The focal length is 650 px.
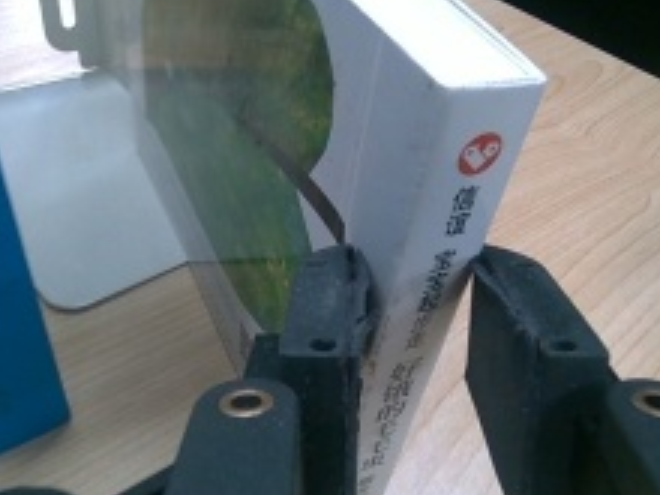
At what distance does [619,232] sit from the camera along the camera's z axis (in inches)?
10.81

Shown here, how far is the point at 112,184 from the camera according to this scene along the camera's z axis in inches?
9.77

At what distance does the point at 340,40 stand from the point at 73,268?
0.513 feet

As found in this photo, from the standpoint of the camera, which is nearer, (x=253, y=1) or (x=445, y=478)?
(x=253, y=1)

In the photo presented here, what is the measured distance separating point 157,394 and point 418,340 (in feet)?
0.357

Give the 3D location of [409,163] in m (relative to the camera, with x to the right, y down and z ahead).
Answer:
(0.010, -0.010, 0.080)

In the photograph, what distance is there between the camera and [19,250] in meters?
0.132

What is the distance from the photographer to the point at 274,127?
0.405 ft

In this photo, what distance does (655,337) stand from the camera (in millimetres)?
232

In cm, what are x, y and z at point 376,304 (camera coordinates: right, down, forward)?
(0.7, 0.8, 9.4)

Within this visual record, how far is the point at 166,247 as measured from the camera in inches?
8.99

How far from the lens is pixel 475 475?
181 millimetres

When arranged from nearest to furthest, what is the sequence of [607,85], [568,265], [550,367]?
[550,367]
[568,265]
[607,85]

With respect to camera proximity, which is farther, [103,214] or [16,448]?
[103,214]

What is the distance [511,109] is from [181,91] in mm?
138

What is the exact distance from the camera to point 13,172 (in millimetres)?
246

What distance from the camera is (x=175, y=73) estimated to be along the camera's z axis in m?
0.199

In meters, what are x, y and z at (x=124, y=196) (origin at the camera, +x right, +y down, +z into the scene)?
(-0.076, -0.019, 0.244)

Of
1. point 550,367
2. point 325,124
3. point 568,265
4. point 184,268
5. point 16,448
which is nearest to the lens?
point 550,367

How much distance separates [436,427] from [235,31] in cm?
12.3

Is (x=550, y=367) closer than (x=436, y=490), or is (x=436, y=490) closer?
(x=550, y=367)

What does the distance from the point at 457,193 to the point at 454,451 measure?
123 millimetres
